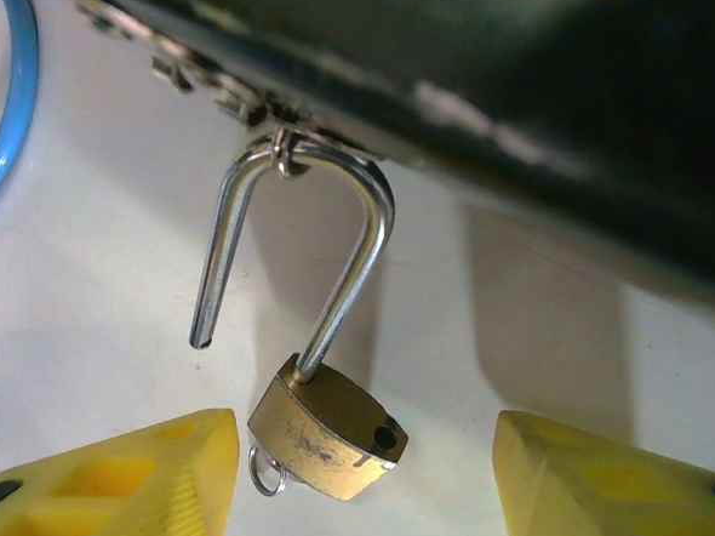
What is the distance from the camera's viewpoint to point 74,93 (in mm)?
183

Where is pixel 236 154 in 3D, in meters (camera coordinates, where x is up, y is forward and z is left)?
(0.033, 0.140, 0.035)

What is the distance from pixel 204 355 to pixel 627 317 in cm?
11.2

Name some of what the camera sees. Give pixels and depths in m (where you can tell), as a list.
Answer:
- dark blue painted tin (520,81)
- tiny brass-gold padlock (326,433): 0.092 m
- small silver wire ring (263,472)
- small silver clasp (287,154): 0.060 m

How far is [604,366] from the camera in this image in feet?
0.299

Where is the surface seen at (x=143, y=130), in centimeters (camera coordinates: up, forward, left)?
(4.7, 16.1, 7.3)

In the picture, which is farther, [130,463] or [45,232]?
[45,232]

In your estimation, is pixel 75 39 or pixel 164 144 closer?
pixel 164 144

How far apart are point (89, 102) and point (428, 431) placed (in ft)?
0.552

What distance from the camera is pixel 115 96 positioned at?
6.68 inches

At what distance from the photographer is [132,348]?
0.520 ft

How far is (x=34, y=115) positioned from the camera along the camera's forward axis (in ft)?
0.643

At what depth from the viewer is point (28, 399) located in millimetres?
188

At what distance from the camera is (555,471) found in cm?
6.8

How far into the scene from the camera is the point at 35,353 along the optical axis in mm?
188

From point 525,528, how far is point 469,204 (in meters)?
0.063

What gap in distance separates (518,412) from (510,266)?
30mm

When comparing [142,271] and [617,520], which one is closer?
[617,520]
